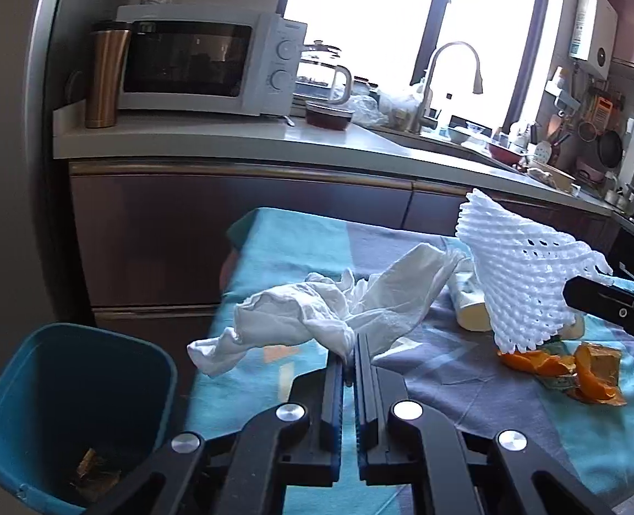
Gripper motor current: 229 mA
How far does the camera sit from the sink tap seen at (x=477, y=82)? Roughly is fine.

Roughly 96 centimeters.

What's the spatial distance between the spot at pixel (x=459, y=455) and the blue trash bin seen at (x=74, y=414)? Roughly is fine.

Roughly 44 centimeters.

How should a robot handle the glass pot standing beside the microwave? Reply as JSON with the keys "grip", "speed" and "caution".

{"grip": "firm but gentle, by the handle", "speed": "slow", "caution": "glass can break, and it may hold hot liquid"}

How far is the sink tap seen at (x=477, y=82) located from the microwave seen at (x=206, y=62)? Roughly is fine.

Roughly 88 centimeters.

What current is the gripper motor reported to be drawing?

The gripper motor is drawing 229 mA.

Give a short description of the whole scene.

A black gripper reaches over a cloth-covered table in a kitchen, with crumpled white material, a white foam net and orange scraps lying around. Behind it, a counter holds a microwave and other kitchen items, with a sink under a bright window. A blue bin stands on the left.

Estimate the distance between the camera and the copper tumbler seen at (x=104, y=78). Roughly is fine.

Roughly 46 centimeters.

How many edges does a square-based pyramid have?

Eight edges

